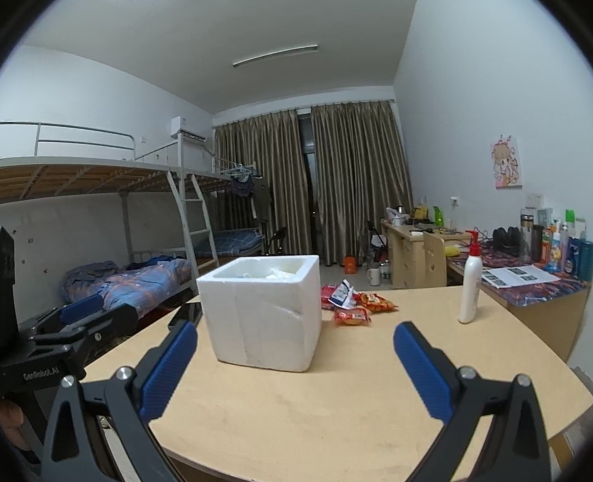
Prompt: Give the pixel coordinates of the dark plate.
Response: No dark plate in this image

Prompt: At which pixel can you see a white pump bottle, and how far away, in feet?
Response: <470, 286>, 1.3 ft

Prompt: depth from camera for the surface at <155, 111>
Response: 8.6 ft

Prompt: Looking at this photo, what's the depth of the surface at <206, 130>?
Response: 12.9 ft

